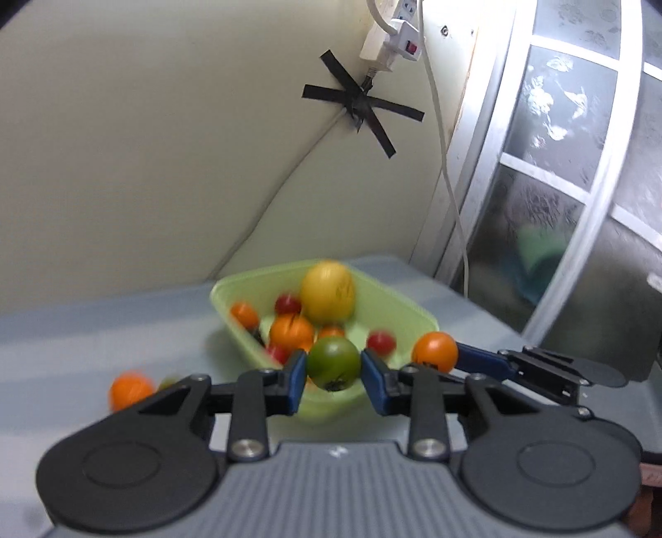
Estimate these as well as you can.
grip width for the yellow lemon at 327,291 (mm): 62
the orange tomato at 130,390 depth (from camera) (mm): 171
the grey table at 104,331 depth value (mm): 248
